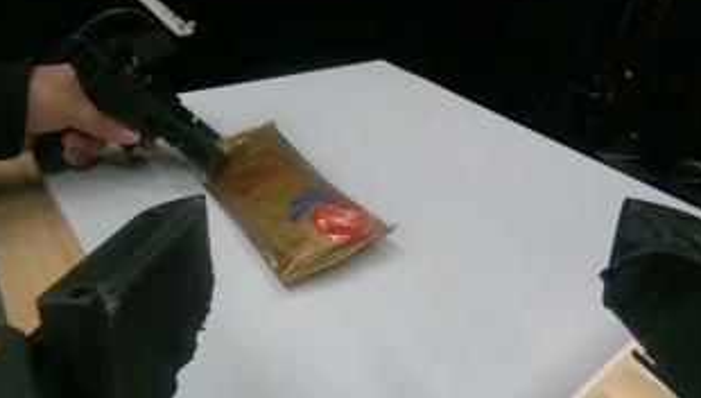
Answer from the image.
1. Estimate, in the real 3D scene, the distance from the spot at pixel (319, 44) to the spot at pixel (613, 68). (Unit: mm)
About 1155 mm.
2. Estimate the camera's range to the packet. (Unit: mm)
About 384 mm.
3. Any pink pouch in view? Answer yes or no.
No.
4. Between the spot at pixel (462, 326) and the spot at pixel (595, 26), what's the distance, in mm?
About 1371 mm.
